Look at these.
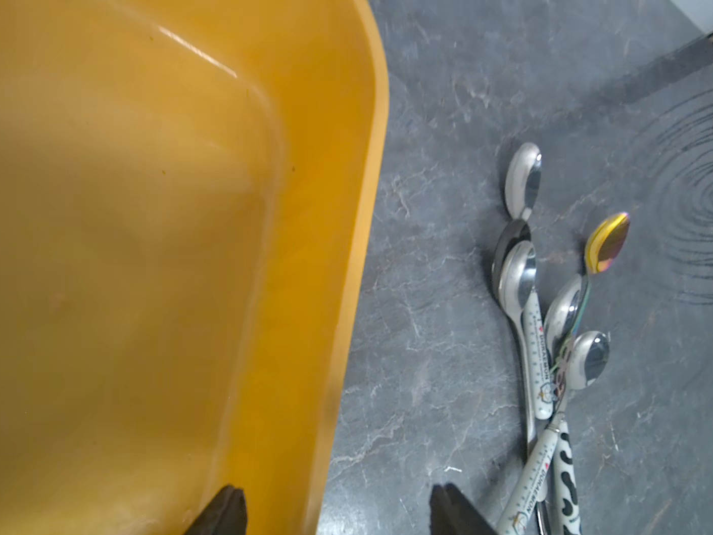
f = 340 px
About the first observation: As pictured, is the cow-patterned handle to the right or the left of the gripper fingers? right
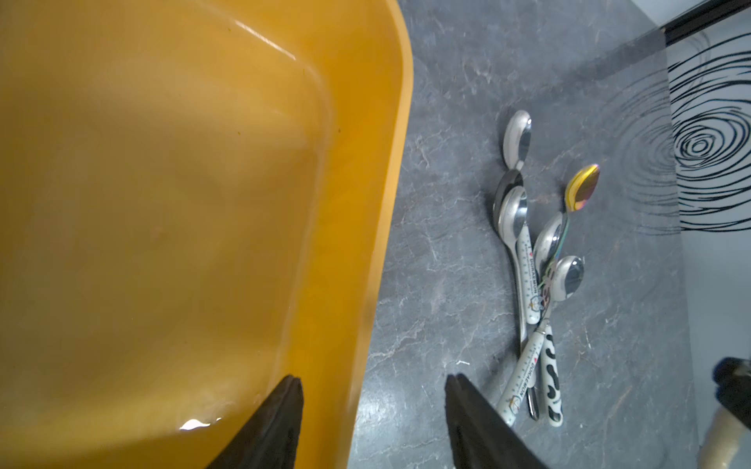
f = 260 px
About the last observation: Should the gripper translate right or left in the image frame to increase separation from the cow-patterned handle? left
